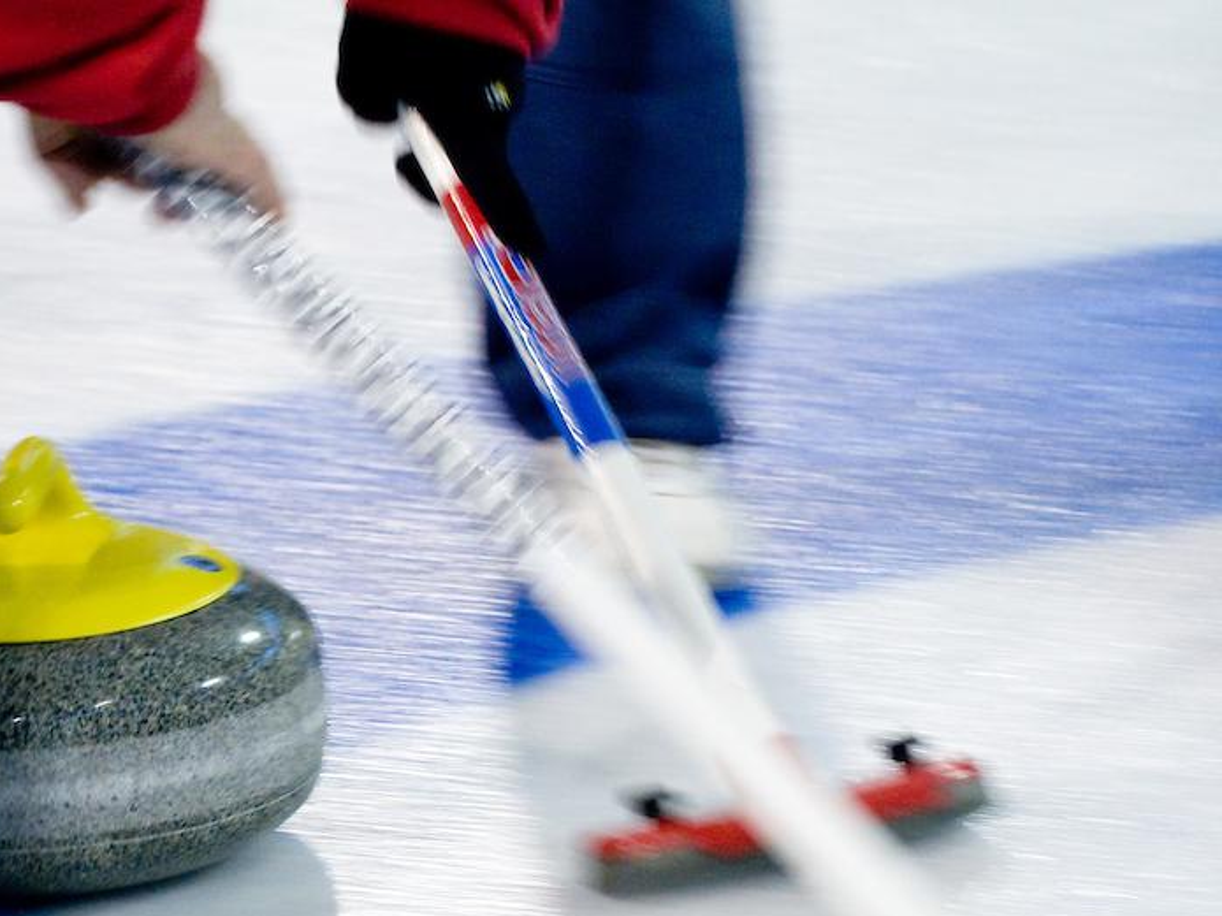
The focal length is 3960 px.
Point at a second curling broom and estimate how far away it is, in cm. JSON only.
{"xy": [725, 721], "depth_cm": 199.7}
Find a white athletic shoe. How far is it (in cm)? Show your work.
Pixel: (676, 505)
Opposite edges: (547, 466), (746, 535)
Span in the image = sqrt((746 - 547)^2 + (535 - 466)^2) = 211 px
Actual span ≈ 14.6 cm
Distance from the camera = focal length * actual span / span in the image = 3960 * 14.6 / 211 = 274.0 cm
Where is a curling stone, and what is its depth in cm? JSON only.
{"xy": [64, 700], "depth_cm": 218.8}
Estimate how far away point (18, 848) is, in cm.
221.3
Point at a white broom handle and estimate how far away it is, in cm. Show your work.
Pixel: (603, 456)
Opposite edges: (408, 115), (781, 741)
Span in the image = sqrt((781 - 408)^2 + (741 - 115)^2) = 729 px
Actual span ≈ 42.0 cm
Distance from the camera = focal length * actual span / span in the image = 3960 * 42.0 / 729 = 228.1 cm
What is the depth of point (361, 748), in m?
2.50
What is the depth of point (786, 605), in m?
2.71
